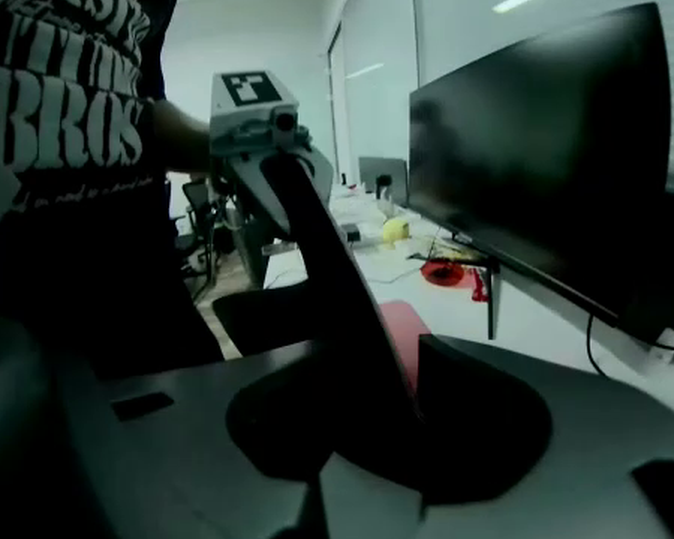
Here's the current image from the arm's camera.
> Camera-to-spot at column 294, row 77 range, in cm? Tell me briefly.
Somewhere near 232 cm.
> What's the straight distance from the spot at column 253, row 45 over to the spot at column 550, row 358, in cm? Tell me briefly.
Straight line: 388 cm.
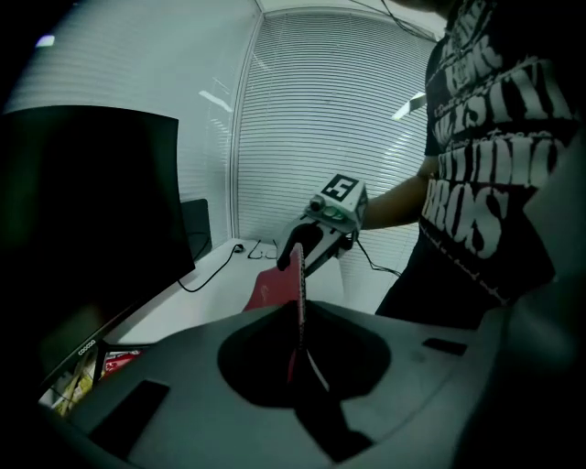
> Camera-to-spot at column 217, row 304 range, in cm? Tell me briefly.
Somewhere near 35 cm.
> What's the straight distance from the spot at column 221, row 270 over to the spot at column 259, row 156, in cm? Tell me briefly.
Straight line: 59 cm.
